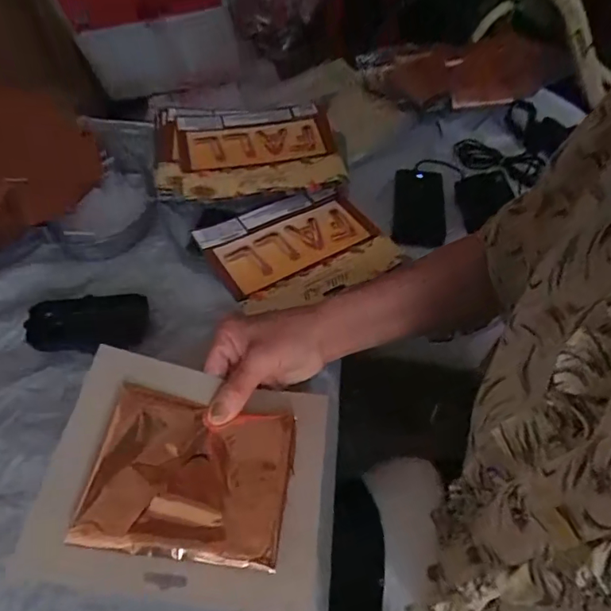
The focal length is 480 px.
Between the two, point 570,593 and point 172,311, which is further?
point 172,311

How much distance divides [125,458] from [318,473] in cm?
14.8

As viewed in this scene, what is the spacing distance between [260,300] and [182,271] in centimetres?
9.4

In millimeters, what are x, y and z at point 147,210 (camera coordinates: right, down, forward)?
(-182, -109, 557)

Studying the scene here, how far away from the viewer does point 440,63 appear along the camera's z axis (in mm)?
920

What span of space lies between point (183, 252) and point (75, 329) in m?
0.139

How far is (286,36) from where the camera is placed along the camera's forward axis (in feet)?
4.927

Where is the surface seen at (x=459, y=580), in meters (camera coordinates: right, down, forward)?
(0.109, 0.195, 0.344)

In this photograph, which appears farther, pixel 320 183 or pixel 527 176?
pixel 527 176

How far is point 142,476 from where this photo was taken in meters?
0.336

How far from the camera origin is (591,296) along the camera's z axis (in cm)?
28.3

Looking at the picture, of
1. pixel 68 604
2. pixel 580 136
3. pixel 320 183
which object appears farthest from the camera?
pixel 320 183

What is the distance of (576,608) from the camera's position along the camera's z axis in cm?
23.0

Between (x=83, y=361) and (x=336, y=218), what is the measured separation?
323mm

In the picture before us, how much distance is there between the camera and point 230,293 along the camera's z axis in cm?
50.4

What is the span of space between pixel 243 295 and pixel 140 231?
0.491 ft

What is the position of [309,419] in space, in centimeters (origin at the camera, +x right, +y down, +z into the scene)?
(0.3, 9.4, 40.2)

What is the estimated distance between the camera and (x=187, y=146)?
61.7cm

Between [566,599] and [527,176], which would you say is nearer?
[566,599]

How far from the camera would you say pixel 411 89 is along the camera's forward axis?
0.902 m

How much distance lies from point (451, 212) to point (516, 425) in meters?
0.523

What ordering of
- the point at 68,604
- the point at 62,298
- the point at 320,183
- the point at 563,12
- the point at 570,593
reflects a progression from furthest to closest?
1. the point at 563,12
2. the point at 320,183
3. the point at 62,298
4. the point at 68,604
5. the point at 570,593

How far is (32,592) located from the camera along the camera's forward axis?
0.346m
